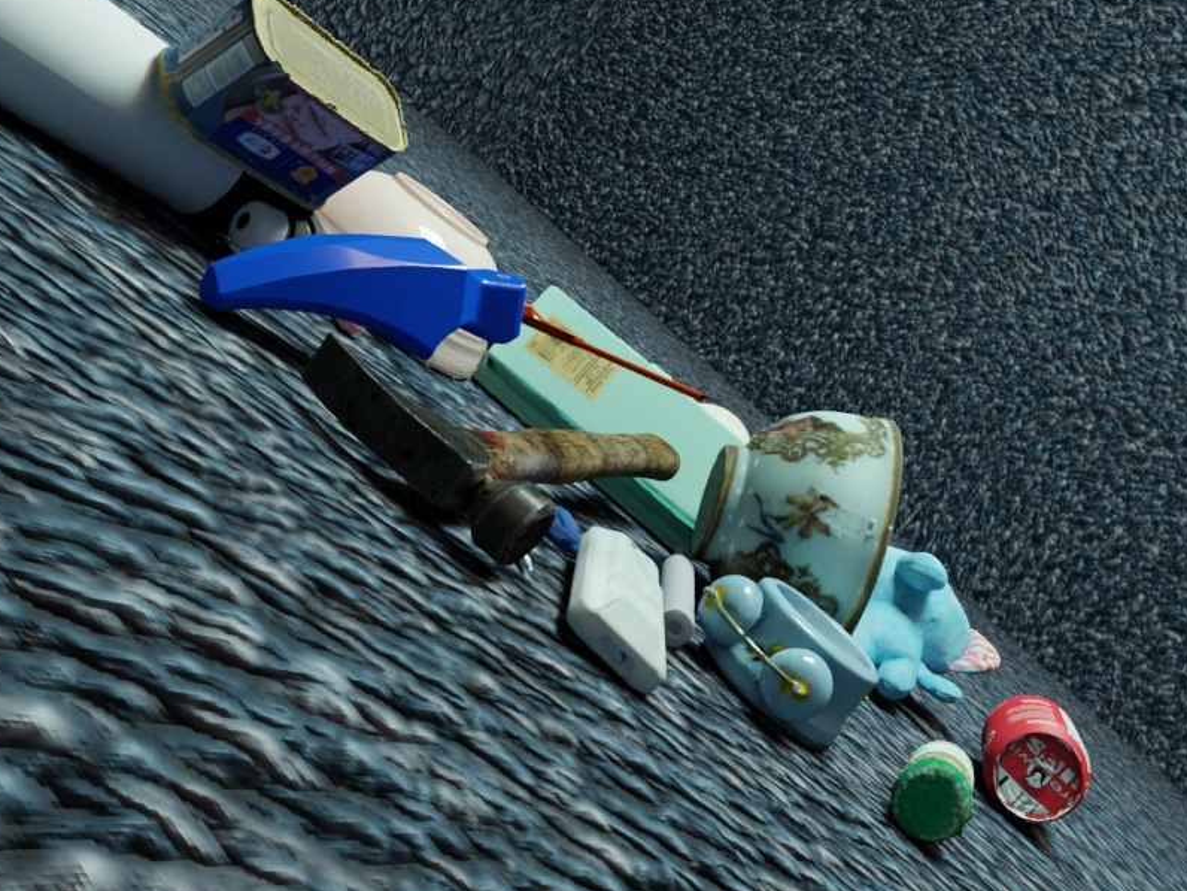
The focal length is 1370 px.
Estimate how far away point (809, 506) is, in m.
0.778
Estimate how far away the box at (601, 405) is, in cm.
90.3
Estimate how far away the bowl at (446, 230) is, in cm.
84.3
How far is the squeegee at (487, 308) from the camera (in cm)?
63.8
